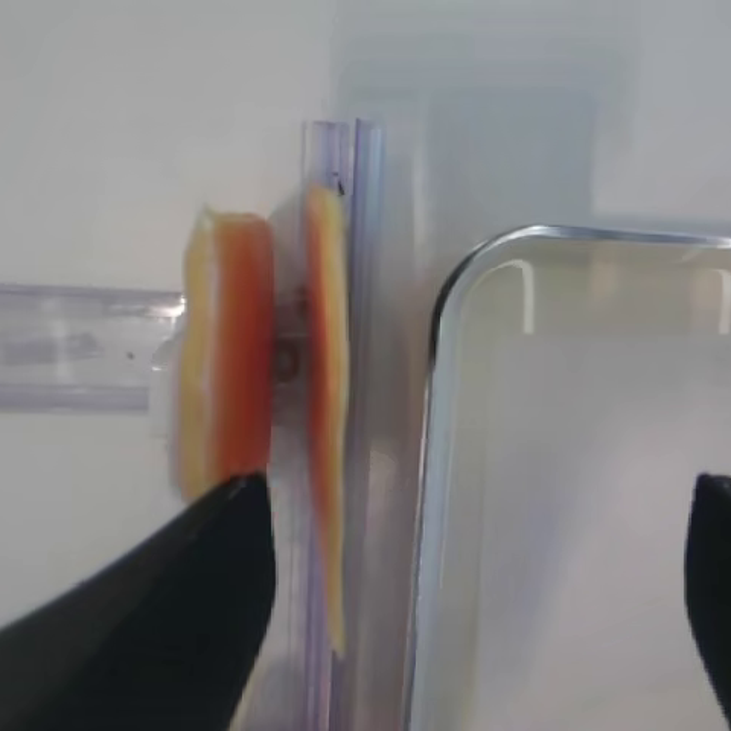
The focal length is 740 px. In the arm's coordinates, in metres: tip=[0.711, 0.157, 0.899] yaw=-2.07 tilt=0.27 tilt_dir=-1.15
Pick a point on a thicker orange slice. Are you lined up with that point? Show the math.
Thicker orange slice: pixel (227, 358)
Going straight down, the gripper lands at: (416, 365)
Error right in the image ≈ -0.042 m
Error up in the image ≈ 0.020 m
Image right, in the arm's axes = (cos(yaw), sin(yaw)) = (cos(-2.07), sin(-2.07)) = (-0.479, -0.878)
Image up, in the arm's axes = (-sin(yaw), cos(yaw)) = (0.878, -0.479)
Move = error right × image right + error up × image up = -0.042 × (-0.479, -0.878) + 0.020 × (0.878, -0.479) = (0.038, 0.027) m
Goal = tip + move = (0.711, 0.157) + (0.038, 0.027) = (0.749, 0.184) m
Distance to move = √(0.038² + 0.027²) = 0.047 m
Lined up (within 0.02 m)? 0.047 ≥ 0.02, so no
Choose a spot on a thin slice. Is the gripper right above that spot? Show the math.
Thin slice: pixel (329, 442)
Going straight down, the gripper lands at: (416, 365)
Error right in the image ≈ -0.025 m
Error up in the image ≈ 0.004 m
Image right, in the arm's axes = (cos(yaw), sin(yaw)) = (cos(-2.07), sin(-2.07)) = (-0.479, -0.878)
Image up, in the arm's axes = (-sin(yaw), cos(yaw)) = (0.878, -0.479)
Move = error right × image right + error up × image up = -0.025 × (-0.479, -0.878) + 0.004 × (0.878, -0.479) = (0.015, 0.020) m
Goal = tip + move = (0.711, 0.157) + (0.015, 0.020) = (0.726, 0.177) m
Distance to move = √(0.015² + 0.020²) = 0.025 m
Lined up (within 0.02 m)? 0.025 ≥ 0.02, so no
